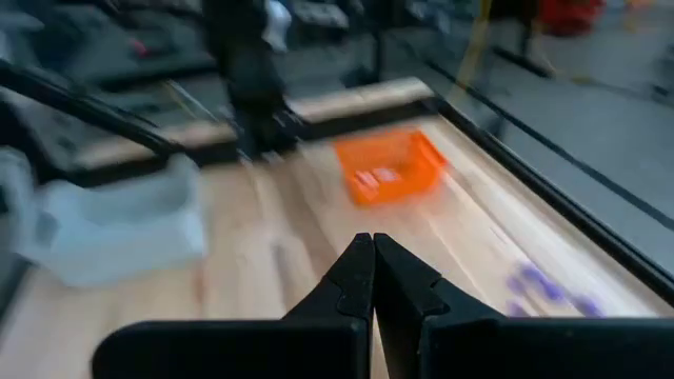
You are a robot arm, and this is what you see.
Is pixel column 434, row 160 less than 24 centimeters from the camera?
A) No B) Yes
A
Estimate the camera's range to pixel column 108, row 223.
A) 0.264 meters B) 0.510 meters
B
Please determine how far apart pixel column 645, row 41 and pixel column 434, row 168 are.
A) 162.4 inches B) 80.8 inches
A
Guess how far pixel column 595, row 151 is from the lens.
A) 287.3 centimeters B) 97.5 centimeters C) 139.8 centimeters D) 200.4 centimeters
D
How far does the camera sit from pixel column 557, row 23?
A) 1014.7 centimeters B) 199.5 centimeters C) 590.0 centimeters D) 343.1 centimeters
D
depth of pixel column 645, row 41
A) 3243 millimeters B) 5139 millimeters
A
